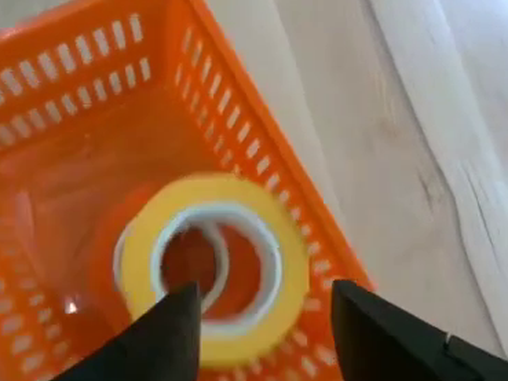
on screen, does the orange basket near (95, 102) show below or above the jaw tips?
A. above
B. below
A.
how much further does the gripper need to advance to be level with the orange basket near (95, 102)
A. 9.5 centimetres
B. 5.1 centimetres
A.
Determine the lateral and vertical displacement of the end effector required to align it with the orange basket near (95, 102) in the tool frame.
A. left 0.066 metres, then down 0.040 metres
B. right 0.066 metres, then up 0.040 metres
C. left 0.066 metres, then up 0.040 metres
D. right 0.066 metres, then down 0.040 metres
C.
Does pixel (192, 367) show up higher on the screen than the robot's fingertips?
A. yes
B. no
B.
